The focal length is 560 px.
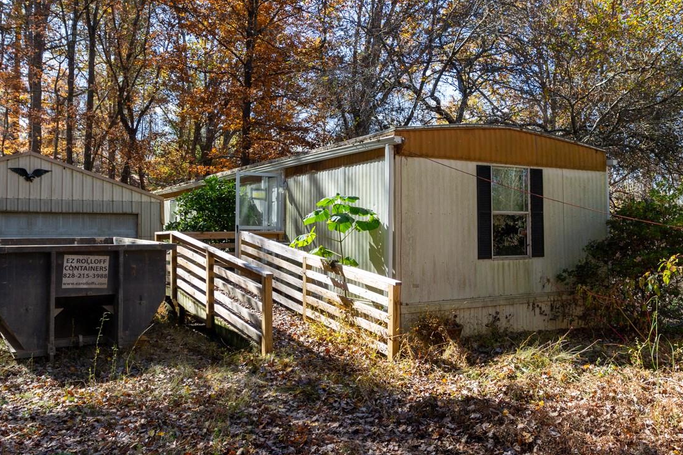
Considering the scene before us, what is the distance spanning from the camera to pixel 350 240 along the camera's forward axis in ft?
30.8

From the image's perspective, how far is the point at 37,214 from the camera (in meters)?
11.6

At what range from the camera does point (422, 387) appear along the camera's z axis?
19.6 feet

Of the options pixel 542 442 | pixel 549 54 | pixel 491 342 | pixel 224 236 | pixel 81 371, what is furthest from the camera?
pixel 549 54

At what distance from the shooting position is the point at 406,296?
8360 millimetres

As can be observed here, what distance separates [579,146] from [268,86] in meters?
10.4

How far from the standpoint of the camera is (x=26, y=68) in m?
18.6

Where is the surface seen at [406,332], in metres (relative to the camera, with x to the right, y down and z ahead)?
(0.95, 1.47, 7.96)

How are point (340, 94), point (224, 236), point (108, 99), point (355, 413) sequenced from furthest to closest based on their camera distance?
point (108, 99) → point (340, 94) → point (224, 236) → point (355, 413)

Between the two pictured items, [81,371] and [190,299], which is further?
[190,299]

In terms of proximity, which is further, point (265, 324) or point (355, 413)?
point (265, 324)

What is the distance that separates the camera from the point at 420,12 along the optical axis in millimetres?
15667

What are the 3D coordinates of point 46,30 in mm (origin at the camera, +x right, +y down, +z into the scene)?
(-9191, -6231, 18237)

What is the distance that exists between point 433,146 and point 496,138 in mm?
1268

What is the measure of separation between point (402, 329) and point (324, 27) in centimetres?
1225

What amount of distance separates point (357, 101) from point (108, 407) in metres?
11.8

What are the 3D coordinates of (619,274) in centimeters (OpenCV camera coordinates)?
(462, 77, 908)

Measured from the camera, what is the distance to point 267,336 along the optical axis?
275 inches

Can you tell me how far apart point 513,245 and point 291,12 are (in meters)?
12.0

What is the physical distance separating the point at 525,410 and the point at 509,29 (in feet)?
34.5

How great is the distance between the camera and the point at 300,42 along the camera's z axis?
18.0 metres

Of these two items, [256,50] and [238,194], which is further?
[256,50]

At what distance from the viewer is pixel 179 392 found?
550cm
